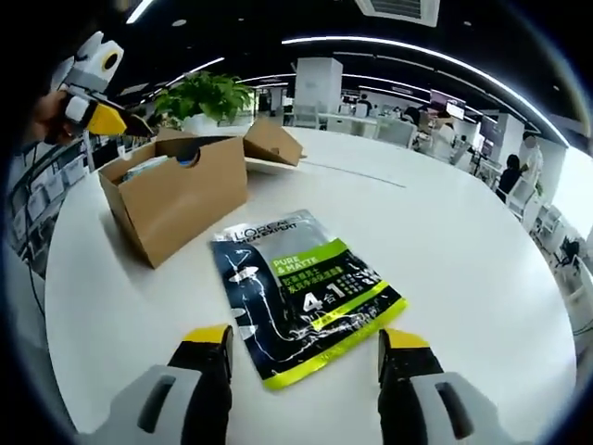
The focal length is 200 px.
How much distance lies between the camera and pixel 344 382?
9.3 centimetres

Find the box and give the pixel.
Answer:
(176, 199)

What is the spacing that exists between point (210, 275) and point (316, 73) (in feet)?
18.54

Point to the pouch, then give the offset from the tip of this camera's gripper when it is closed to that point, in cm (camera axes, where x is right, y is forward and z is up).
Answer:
(301, 292), offset (-1.4, 1.7, 1.4)

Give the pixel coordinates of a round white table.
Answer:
[481,250]

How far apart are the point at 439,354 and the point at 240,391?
0.14m

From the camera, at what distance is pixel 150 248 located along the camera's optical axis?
0.14m

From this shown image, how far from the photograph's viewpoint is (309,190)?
293mm

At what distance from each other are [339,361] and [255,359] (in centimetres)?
5.2

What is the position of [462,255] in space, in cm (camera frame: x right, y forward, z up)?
(19.8, 18.8, -2.2)

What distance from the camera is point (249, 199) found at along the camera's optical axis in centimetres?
26.1

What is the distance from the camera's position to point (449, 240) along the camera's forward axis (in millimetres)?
211

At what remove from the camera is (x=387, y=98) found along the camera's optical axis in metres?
4.62

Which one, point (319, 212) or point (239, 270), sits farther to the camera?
point (319, 212)

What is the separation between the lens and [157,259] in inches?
5.93

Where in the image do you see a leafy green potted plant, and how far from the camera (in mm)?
(206, 95), 472 mm

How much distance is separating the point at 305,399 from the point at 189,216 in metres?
0.19

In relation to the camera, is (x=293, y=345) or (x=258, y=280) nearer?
(x=293, y=345)

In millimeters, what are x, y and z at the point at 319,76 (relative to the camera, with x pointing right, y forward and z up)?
(360, 3805, 4207)

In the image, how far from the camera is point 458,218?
0.26 m
